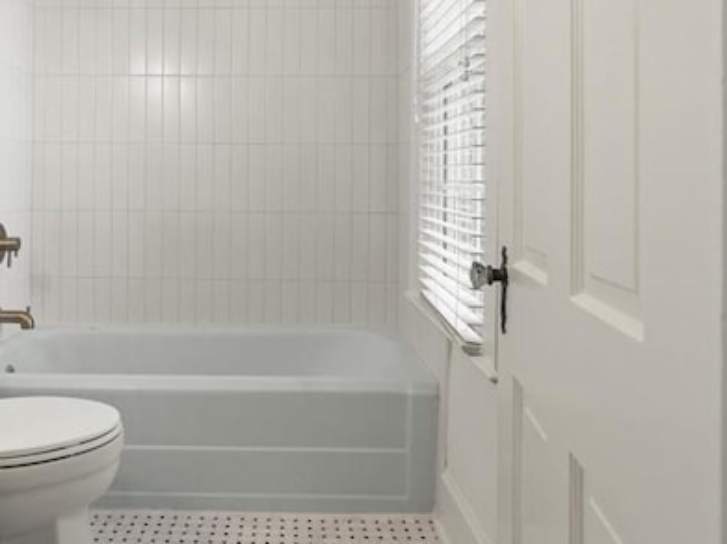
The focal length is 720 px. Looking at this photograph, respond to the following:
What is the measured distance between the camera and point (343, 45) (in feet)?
9.40

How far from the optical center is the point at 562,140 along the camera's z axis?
0.86m

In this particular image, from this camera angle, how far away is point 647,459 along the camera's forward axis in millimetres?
652

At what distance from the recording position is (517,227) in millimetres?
1111

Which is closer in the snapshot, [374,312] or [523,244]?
[523,244]

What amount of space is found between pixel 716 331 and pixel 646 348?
0.12m

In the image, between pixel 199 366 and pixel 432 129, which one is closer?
pixel 432 129

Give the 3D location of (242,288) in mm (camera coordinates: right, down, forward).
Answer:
(-496, 67, 2939)

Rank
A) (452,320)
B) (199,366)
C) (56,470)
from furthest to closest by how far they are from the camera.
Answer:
1. (199,366)
2. (452,320)
3. (56,470)

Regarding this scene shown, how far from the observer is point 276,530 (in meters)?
2.16

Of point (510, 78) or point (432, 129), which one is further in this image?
point (432, 129)

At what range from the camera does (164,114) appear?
2.82m

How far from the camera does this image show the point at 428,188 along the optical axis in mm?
2347

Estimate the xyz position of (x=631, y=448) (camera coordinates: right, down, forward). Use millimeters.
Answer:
(233, 153, 688)

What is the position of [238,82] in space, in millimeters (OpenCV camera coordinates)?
(-503, -767, 2837)

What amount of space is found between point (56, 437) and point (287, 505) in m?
0.88

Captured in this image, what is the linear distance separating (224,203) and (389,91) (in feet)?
2.65

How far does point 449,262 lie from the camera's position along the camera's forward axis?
2.02 m

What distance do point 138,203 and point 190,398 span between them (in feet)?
3.30

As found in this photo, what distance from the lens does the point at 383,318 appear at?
3000 mm

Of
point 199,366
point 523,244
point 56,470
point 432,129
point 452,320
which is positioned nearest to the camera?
point 523,244

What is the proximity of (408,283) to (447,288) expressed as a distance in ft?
2.34

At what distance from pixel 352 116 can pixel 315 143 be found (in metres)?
0.19
